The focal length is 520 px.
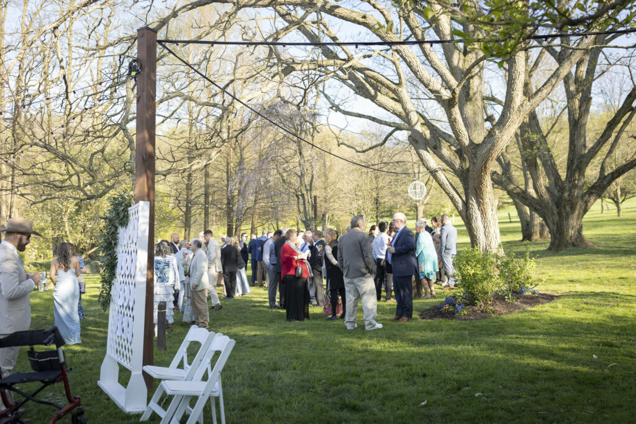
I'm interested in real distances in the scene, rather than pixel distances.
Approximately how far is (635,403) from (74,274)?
31.3ft

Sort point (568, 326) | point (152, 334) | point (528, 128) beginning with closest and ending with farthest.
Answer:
point (152, 334), point (568, 326), point (528, 128)

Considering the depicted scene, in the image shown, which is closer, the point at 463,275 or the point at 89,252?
the point at 463,275

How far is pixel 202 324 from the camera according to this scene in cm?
1095

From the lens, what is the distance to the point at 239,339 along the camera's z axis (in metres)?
9.71

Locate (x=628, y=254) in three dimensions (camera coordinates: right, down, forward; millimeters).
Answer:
(11951, 1651, 20203)

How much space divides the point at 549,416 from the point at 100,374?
5754 millimetres

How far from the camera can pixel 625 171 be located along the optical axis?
1975 centimetres

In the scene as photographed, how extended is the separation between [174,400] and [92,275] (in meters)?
26.0

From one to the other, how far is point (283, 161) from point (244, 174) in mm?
3797

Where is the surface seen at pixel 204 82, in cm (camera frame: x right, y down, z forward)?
(-514, -589, 2380)

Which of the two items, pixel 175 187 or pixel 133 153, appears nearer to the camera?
pixel 133 153

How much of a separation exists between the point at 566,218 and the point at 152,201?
20962 mm

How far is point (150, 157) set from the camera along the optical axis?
6.57 m

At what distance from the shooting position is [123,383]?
23.5ft

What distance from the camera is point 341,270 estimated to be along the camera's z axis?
10.6 metres

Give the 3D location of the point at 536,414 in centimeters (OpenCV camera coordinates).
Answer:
(218, 201, 521)

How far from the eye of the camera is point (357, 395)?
20.1ft

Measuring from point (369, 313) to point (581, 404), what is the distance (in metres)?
4.71

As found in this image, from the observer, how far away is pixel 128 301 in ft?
19.9

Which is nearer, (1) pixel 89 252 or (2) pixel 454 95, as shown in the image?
(2) pixel 454 95

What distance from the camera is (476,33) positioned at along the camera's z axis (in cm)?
1257

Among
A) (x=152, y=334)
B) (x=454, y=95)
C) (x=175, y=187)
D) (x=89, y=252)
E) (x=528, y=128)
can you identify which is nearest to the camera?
(x=152, y=334)
